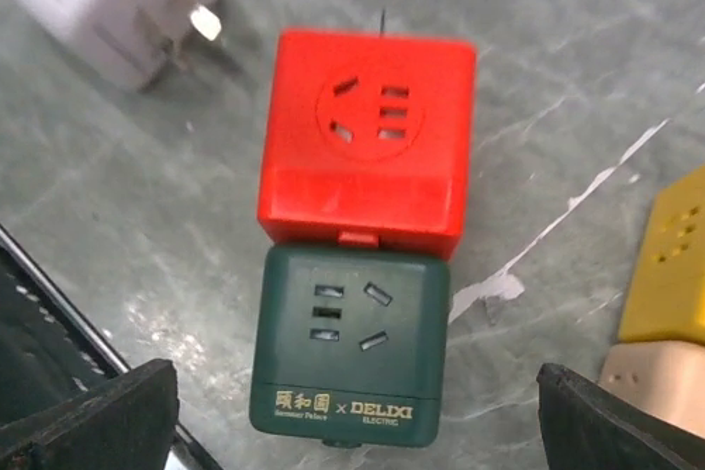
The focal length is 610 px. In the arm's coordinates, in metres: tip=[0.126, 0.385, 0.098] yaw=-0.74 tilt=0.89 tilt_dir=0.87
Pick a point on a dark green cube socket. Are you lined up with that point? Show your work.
Dark green cube socket: at (352, 301)
Where the gripper would land if lowered vertically: (363, 365)
Error right in the image: about -0.003 m
Error up in the image: about 0.019 m
Image right, in the arm's axes = (cos(yaw), sin(yaw)) = (cos(-0.74), sin(-0.74)) = (0.738, -0.674)
Image up, in the arm's axes = (-sin(yaw), cos(yaw)) = (0.674, 0.738)
Move = error right * image right + error up * image up = -0.003 * (0.738, -0.674) + 0.019 * (0.674, 0.738) = (0.011, 0.016) m
Goal = tip + move = (0.126, 0.385) + (0.011, 0.016) = (0.137, 0.401) m
Length of the move = sqrt(0.011^2 + 0.016^2) = 0.019 m
Lined up (within 0.02 m)? 0.019 < 0.02, so yes
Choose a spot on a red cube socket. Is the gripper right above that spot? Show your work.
Red cube socket: at (373, 93)
Where the gripper would land if lowered vertically: (363, 365)
Error right in the image: about 0.003 m
Error up in the image: about 0.078 m
Image right, in the arm's axes = (cos(yaw), sin(yaw)) = (cos(-0.74), sin(-0.74)) = (0.738, -0.674)
Image up, in the arm's axes = (-sin(yaw), cos(yaw)) = (0.674, 0.738)
Move = error right * image right + error up * image up = 0.003 * (0.738, -0.674) + 0.078 * (0.674, 0.738) = (0.055, 0.056) m
Goal = tip + move = (0.126, 0.385) + (0.055, 0.056) = (0.181, 0.441) m
Length of the move = sqrt(0.055^2 + 0.056^2) = 0.078 m
Lined up (within 0.02 m)? 0.078 >= 0.02, so no
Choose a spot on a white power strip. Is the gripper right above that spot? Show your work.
White power strip: at (120, 11)
Where the gripper would land if lowered vertically: (363, 365)
Error right in the image: about -0.078 m
Error up in the image: about 0.113 m
Image right, in the arm's axes = (cos(yaw), sin(yaw)) = (cos(-0.74), sin(-0.74)) = (0.738, -0.674)
Image up, in the arm's axes = (-sin(yaw), cos(yaw)) = (0.674, 0.738)
Move = error right * image right + error up * image up = -0.078 * (0.738, -0.674) + 0.113 * (0.674, 0.738) = (0.019, 0.136) m
Goal = tip + move = (0.126, 0.385) + (0.019, 0.136) = (0.145, 0.521) m
Length of the move = sqrt(0.019^2 + 0.136^2) = 0.137 m
Lined up (within 0.02 m)? 0.137 >= 0.02, so no
